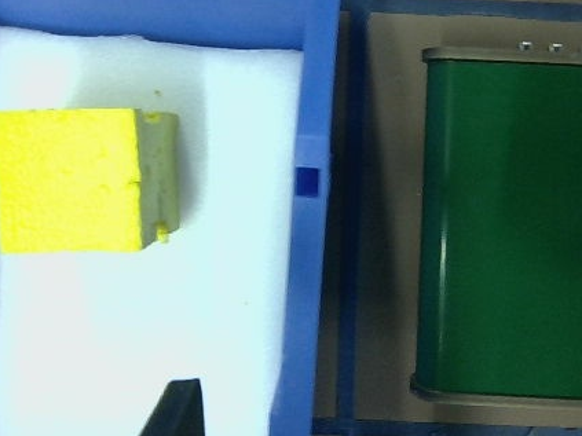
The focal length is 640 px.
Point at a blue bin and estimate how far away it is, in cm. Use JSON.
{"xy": [200, 4], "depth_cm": 30.4}
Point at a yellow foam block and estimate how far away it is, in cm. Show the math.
Location: (84, 176)
Edge pixels: (83, 108), (85, 249)
Apparent size = √((85 - 83)² + (249 - 108)²) = 141 px
Physical size ≈ 5.9 cm
Distance = focal length × physical size / apparent size = 640 × 5.9 / 141 = 26.8 cm
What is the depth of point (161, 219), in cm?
29.9
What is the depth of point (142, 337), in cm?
33.3
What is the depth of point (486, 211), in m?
0.29
